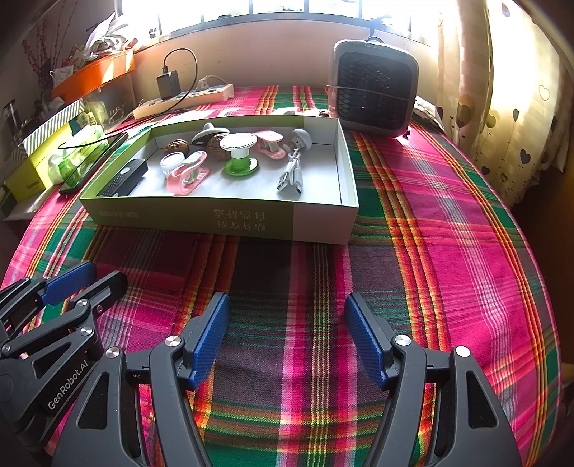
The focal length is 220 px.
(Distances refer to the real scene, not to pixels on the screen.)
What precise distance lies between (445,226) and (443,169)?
122 mm

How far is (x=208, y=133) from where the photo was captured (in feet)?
0.664

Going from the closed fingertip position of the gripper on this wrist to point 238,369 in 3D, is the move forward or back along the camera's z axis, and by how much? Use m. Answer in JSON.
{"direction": "back", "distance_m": 0.029}

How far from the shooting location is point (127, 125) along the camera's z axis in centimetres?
36.9

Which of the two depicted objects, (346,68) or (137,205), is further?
(346,68)

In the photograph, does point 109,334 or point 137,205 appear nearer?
point 109,334

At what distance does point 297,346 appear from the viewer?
109mm

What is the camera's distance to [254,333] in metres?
0.113

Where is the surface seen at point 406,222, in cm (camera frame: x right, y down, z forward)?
(10.1, -1.5, 16.3)

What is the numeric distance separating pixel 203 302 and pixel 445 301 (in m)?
0.160

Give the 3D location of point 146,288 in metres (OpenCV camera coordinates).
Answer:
(-0.096, 0.033, 0.129)

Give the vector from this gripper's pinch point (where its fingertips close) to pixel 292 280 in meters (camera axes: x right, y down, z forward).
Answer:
(0.004, -0.012, 0.005)

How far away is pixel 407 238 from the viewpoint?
0.153 meters

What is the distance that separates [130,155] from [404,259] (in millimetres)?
298

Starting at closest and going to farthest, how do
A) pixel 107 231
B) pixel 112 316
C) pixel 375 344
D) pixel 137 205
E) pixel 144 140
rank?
pixel 375 344 → pixel 112 316 → pixel 137 205 → pixel 107 231 → pixel 144 140

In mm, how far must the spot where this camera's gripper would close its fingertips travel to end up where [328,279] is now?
29

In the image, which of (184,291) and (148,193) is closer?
(184,291)

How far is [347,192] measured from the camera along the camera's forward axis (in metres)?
0.154

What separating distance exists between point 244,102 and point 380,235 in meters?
0.371

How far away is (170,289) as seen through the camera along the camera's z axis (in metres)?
0.129

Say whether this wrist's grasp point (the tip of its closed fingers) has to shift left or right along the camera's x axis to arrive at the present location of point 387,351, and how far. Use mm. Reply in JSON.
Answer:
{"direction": "right", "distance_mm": 35}

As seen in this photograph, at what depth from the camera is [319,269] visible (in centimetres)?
13.9

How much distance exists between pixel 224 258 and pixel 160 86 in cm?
49.1

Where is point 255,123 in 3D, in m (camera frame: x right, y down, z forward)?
(-0.034, -0.132, 0.222)

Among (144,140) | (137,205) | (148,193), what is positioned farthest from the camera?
(144,140)

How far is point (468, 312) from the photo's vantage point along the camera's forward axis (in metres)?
0.111

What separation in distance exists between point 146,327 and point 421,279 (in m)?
0.186
